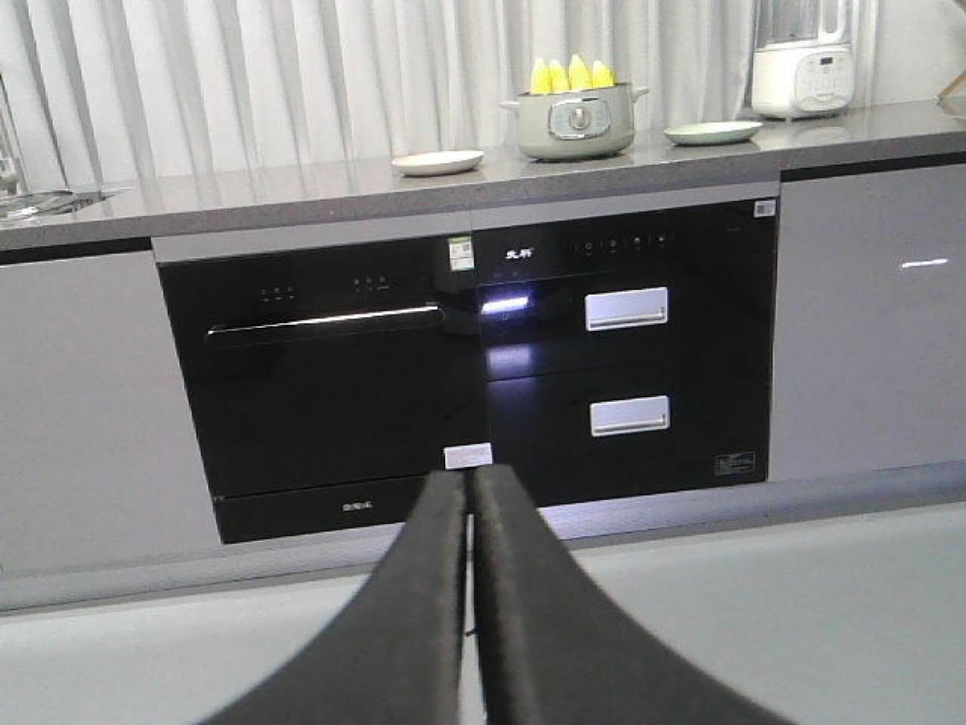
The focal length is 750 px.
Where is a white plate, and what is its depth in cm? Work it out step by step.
Pixel: (441, 162)
Edges: (396, 167), (480, 159)
Apparent span = √((480 - 396)² + (167 - 159)²) = 84 px
Actual span ≈ 16.9 cm
Depth = focal length × actual span / apparent span = 750 × 16.9 / 84 = 150.9 cm
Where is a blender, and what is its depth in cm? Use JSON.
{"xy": [803, 68], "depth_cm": 174.8}
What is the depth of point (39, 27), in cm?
180.3
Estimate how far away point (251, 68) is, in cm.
187.6
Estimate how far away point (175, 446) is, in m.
1.505
